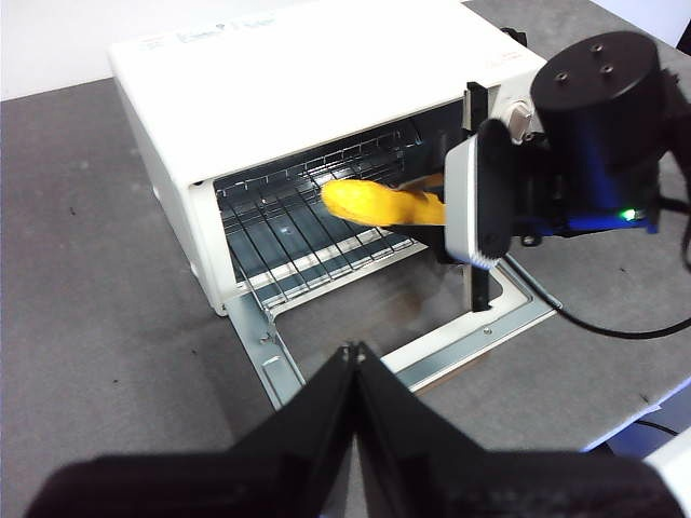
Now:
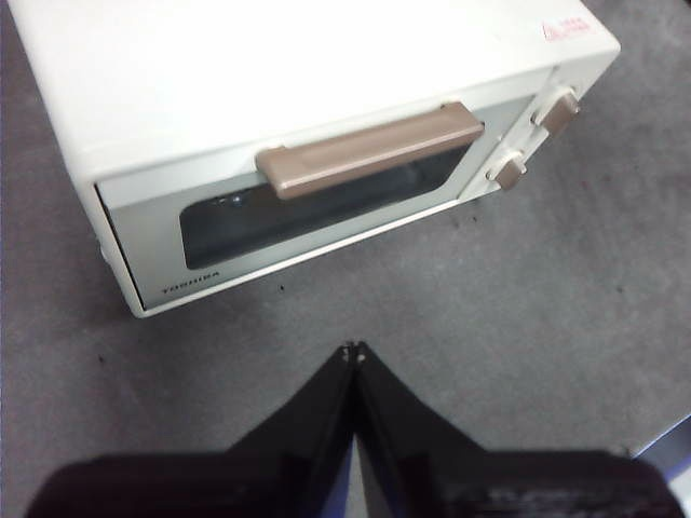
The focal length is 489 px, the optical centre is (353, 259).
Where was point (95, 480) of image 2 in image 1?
on the gripper
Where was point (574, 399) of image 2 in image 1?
[588, 359]
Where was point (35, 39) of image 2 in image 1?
[148, 114]
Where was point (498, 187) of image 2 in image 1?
hidden
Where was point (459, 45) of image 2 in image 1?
[422, 82]
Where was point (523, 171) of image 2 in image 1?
hidden
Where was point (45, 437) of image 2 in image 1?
[157, 408]
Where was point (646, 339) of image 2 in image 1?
[652, 306]
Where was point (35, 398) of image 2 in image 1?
[148, 382]
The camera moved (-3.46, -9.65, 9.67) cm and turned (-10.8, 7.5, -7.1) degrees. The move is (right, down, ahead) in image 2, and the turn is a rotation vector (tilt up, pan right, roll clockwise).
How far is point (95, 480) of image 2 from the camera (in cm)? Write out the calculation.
Match in image 1: it moves with the camera, so can't triangulate
Estimated depth ≈ 5.4 cm
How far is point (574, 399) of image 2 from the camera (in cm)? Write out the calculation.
Match in image 1: (588, 359)
Lens distortion: small
With the camera's turn undone = (588, 359) rotated by (10.8, -7.5, 7.1) degrees = (502, 285)
Disparity in y = 285 - 399 = -114 px
Pixels from centre = 285 - 259 = 26 px
Depth = (focal length × move down - pixels from centre × move ahead) / disparity = (489 × (-9.65) - 26 × 9.67) / (-114) = (-4718.85 - 251.42) / (-114) = -4970.27 / (-114) = 43.6 cm
